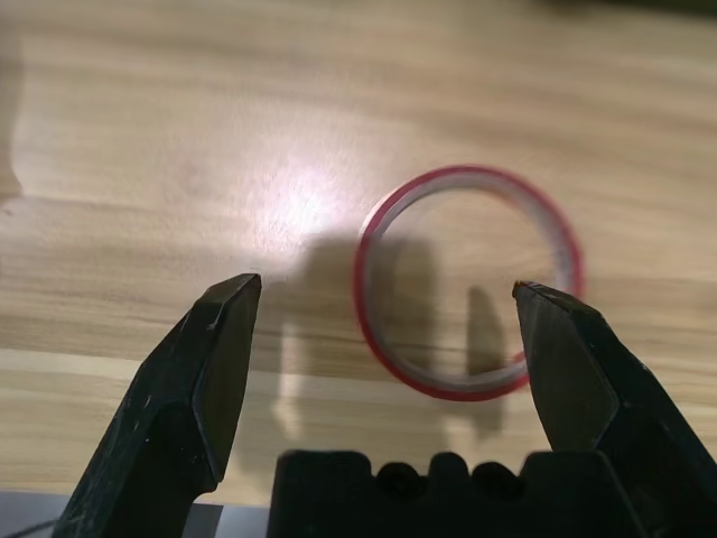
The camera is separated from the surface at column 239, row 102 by 17.4 centimetres.
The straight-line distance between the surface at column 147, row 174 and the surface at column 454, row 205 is 12.1 centimetres.
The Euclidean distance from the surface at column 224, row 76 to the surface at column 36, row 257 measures 10.0 centimetres.
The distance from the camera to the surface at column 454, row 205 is 17.9 centimetres.
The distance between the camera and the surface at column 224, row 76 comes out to 17.3 centimetres.
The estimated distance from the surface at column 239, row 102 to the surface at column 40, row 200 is 8.4 centimetres.
